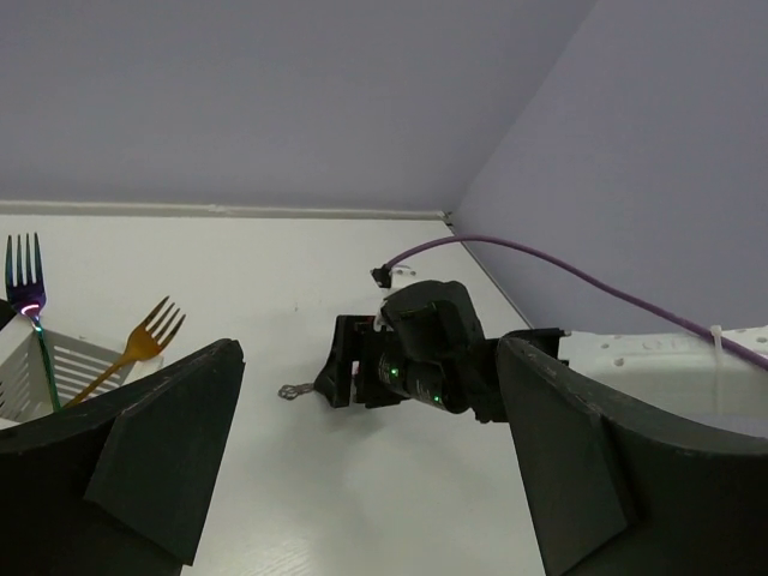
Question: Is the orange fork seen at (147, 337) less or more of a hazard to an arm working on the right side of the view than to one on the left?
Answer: less

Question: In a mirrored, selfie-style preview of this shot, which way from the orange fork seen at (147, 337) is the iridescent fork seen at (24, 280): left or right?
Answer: right

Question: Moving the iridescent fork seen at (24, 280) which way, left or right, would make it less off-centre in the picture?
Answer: right

